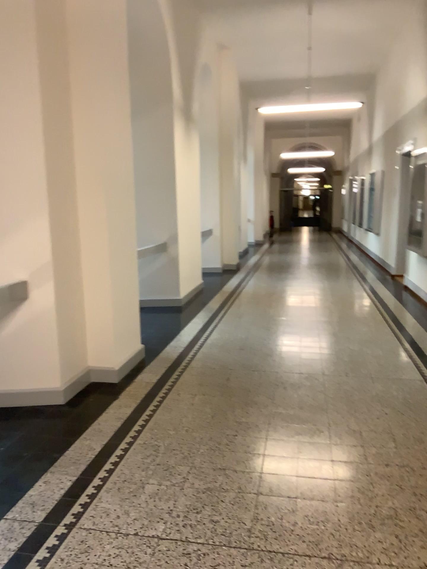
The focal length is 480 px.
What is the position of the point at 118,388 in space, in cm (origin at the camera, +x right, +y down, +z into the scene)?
(-80, 88, 392)

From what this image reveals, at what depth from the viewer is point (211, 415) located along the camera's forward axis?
3383mm

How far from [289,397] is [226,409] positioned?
0.52 meters

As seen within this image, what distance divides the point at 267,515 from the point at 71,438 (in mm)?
1448

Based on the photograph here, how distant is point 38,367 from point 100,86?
7.30 feet

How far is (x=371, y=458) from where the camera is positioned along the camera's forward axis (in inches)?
110

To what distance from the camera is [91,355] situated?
402 centimetres

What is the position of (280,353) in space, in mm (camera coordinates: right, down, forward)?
(647, 694, 4676)

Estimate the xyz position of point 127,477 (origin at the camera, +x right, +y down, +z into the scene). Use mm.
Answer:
(-485, 1080, 2633)

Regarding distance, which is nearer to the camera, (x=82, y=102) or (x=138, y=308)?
(x=82, y=102)

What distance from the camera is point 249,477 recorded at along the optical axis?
8.56 feet

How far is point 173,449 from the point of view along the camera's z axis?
2.93 meters

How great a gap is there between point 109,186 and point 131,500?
2449 mm

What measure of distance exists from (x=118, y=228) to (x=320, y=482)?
262 cm

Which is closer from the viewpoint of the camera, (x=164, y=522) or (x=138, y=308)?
(x=164, y=522)

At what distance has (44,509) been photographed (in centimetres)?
236

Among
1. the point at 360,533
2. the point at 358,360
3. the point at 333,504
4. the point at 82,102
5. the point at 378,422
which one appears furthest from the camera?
the point at 358,360

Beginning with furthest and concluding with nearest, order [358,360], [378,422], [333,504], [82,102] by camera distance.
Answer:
1. [358,360]
2. [82,102]
3. [378,422]
4. [333,504]

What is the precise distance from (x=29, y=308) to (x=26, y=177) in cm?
95

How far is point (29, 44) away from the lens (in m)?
3.28

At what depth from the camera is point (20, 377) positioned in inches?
141

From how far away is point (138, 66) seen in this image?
16.2 feet
